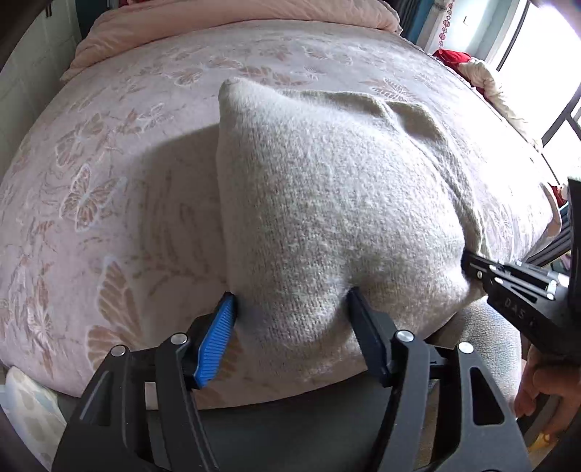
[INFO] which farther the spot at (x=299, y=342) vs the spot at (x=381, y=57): spot at (x=381, y=57)
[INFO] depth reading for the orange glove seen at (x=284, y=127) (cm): Not visible
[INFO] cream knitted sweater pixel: (x=326, y=203)
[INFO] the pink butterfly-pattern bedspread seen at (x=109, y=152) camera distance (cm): 18.9
